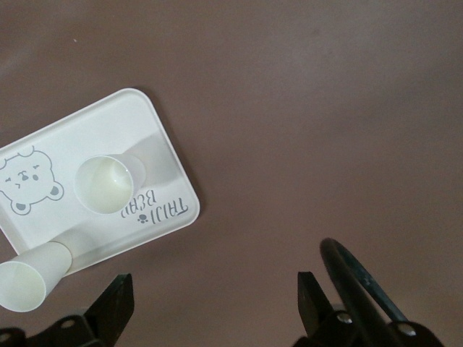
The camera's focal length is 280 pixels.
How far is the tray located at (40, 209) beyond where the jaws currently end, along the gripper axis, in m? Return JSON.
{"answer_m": 0.277}
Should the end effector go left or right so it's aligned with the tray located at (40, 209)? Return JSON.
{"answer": "left"}
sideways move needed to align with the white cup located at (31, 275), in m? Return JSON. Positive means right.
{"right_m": -0.265}
